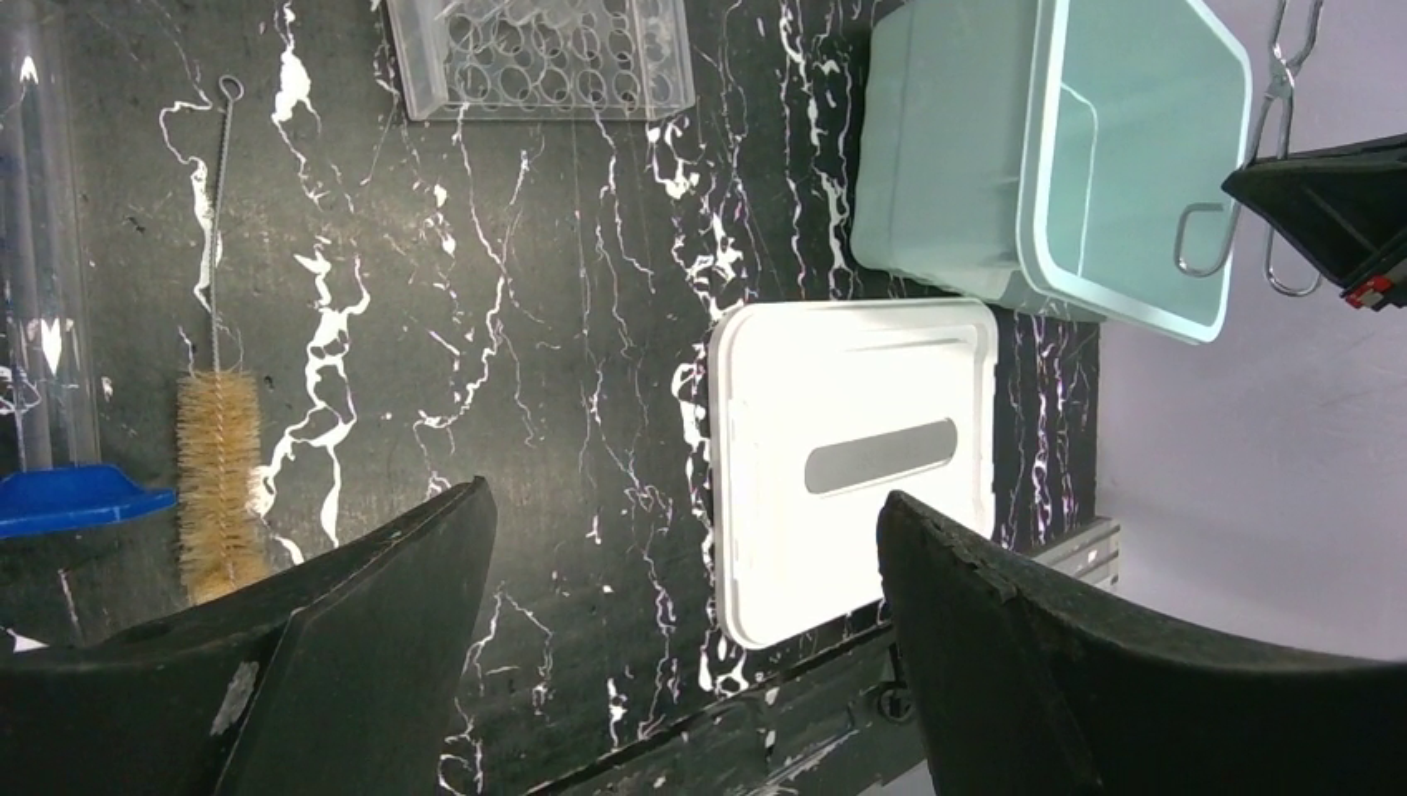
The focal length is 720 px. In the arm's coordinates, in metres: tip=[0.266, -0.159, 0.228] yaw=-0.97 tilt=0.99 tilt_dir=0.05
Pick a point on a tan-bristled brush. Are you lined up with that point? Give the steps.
Tan-bristled brush: pixel (218, 398)
Spot straight below the gripper: (385, 411)
Offset right in the picture ≈ -0.064 m
Offset up in the picture ≈ 0.010 m
Picture right, in the arm's axes = (cos(yaw), sin(yaw)) = (cos(-0.97), sin(-0.97)) = (0.565, -0.825)
Picture up, in the arm's axes = (-sin(yaw), cos(yaw)) = (0.825, 0.565)
Move = offset right × picture right + offset up × picture up = -0.064 × (0.565, -0.825) + 0.010 × (0.825, 0.565) = (-0.028, 0.058) m
Goal = tip + move = (0.266, -0.159) + (-0.028, 0.058) = (0.238, -0.101) m
Distance to move = √((-0.028)² + 0.058²) = 0.064 m
Lined up (within 0.02 m)? 0.064 ≥ 0.02, so no
